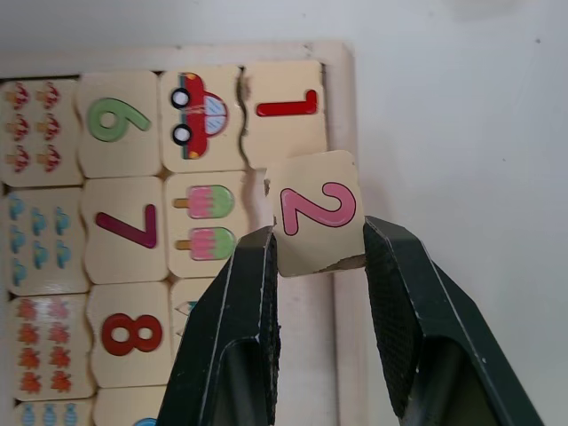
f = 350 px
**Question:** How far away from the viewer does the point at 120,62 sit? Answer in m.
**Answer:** Roughly 0.120 m.

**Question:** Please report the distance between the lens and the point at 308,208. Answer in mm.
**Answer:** Roughly 99 mm.

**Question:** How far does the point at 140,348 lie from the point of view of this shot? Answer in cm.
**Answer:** Roughly 11.9 cm.

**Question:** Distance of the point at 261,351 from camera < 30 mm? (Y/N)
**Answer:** N.

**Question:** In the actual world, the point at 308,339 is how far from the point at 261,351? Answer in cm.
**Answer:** Roughly 6.6 cm.

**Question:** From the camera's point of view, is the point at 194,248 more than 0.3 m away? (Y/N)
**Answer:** N.

